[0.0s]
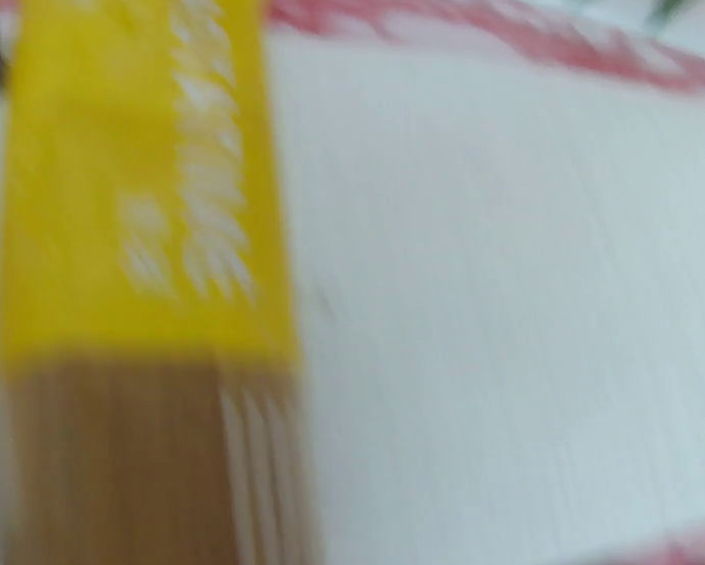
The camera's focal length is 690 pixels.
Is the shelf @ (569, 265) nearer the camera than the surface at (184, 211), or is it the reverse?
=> In the depth comparison of the shelf @ (569, 265) and the surface at (184, 211), the closer one is the surface at (184, 211).
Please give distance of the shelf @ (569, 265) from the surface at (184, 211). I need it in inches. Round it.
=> The vector from the shelf @ (569, 265) to the surface at (184, 211) has a length of 5 inches.
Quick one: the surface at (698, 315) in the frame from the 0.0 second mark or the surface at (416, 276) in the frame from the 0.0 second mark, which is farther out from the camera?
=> Ranking the surface at (416, 276) in the frame from the 0.0 second mark and the surface at (698, 315) in the frame from the 0.0 second mark by depth, the farther comes out as the surface at (698, 315) in the frame from the 0.0 second mark.
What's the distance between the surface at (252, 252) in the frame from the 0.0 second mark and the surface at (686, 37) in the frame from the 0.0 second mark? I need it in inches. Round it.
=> The surface at (252, 252) in the frame from the 0.0 second mark and the surface at (686, 37) in the frame from the 0.0 second mark sit about 20 inches from each other.
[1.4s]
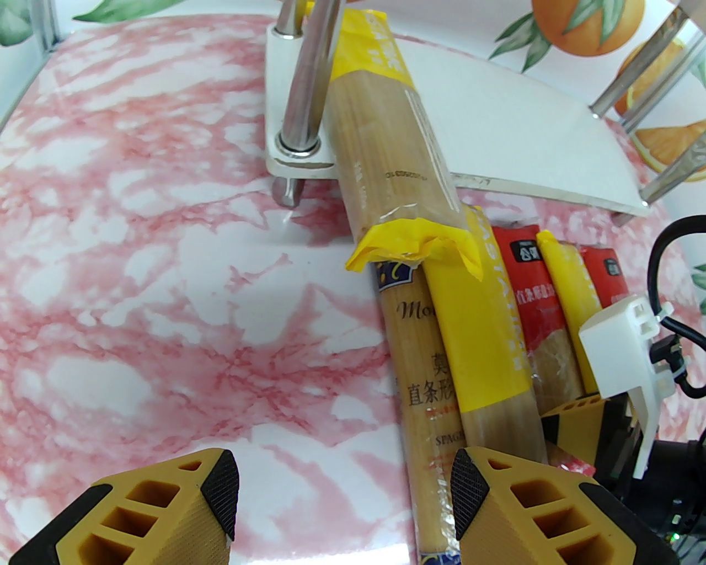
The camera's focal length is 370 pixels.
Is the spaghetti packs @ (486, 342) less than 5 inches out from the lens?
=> No.
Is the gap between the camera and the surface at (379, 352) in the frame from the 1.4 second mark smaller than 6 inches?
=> No.
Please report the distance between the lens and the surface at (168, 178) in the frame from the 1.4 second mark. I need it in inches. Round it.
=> The surface at (168, 178) in the frame from the 1.4 second mark has a depth from the camera of 11 inches.
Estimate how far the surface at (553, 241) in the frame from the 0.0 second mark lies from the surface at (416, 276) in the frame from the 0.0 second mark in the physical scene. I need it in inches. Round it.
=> Taking depth into account, the surface at (416, 276) in the frame from the 0.0 second mark and the surface at (553, 241) in the frame from the 0.0 second mark are 2 inches apart.
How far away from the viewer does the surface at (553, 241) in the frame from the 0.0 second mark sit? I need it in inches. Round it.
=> The distance from the camera to the surface at (553, 241) in the frame from the 0.0 second mark is 9 inches.
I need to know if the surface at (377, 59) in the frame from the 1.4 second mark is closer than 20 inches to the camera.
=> Yes.
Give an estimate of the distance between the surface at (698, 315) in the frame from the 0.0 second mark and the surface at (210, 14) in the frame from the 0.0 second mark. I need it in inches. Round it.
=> In the real scene, the surface at (698, 315) in the frame from the 0.0 second mark and the surface at (210, 14) in the frame from the 0.0 second mark are separated by 8 inches, point to point.
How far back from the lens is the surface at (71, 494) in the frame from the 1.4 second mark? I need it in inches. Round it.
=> From where the picture was taken, the surface at (71, 494) in the frame from the 1.4 second mark is about 6 inches away.
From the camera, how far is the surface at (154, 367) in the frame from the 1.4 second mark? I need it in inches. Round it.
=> The distance between the lens and the surface at (154, 367) in the frame from the 1.4 second mark is 9 inches.
